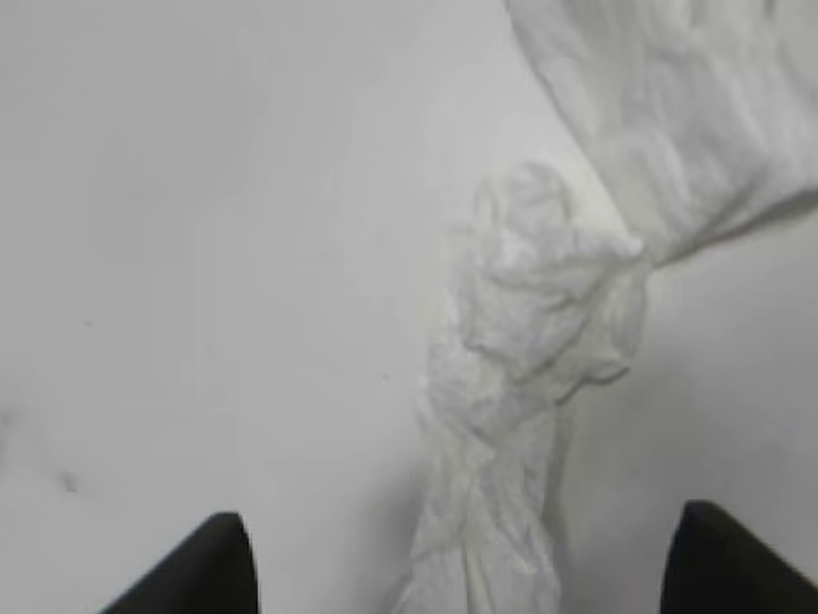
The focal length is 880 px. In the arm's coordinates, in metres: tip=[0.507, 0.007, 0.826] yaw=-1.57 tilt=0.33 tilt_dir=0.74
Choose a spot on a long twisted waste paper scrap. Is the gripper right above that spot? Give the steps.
Long twisted waste paper scrap: at (511, 484)
Going straight down, the gripper lands at: (504, 503)
Error right in the image ≈ 0.001 m
Error up in the image ≈ 0.003 m
Image right, in the arm's axes = (cos(yaw), sin(yaw)) = (cos(-1.57), sin(-1.57)) = (0.001, -1.000)
Image up, in the arm's axes = (-sin(yaw), cos(yaw)) = (1.000, 0.001)
Move = error right × image right + error up × image up = 0.001 × (0.001, -1.000) + 0.003 × (1.000, 0.001) = (0.003, -0.001) m
Goal = tip + move = (0.507, 0.007) + (0.003, -0.001) = (0.510, 0.006) m
Distance to move = √(0.003² + (-0.001)²) = 0.003 m
Lined up (within 0.02 m)? 0.003 < 0.02, so yes
